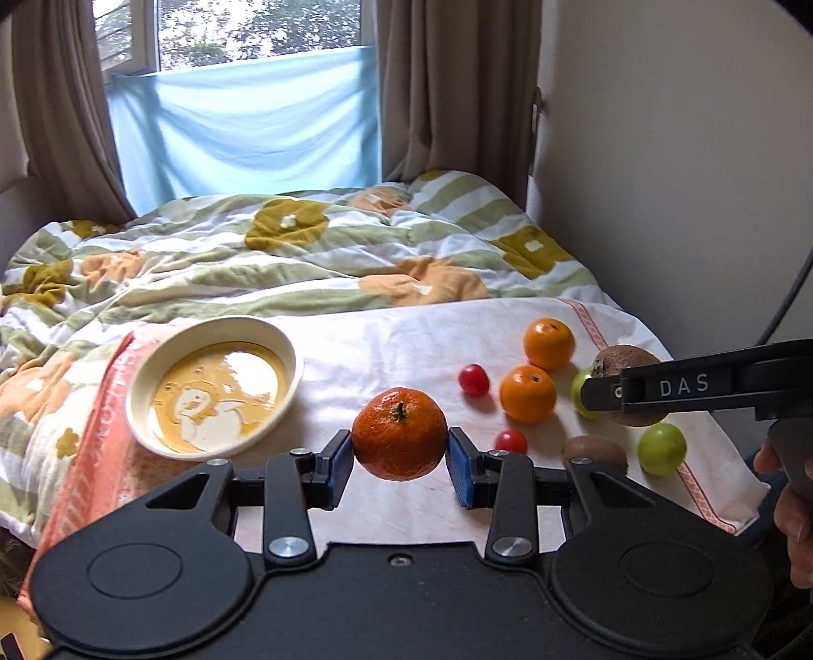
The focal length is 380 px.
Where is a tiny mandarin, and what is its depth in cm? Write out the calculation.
Location: (526, 388)
Edges: (527, 364), (527, 423)
Size in the image = 423 - 364 = 59 px
Real size: about 5.7 cm
Distance = focal length * real size / size in the image = 380 * 5.7 / 59 = 36.7 cm
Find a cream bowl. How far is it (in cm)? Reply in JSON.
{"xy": [227, 328], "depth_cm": 41.8}
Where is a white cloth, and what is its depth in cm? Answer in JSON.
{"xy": [356, 354], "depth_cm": 42.7}
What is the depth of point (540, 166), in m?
1.319
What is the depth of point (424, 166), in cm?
126.0
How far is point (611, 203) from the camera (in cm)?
98.1
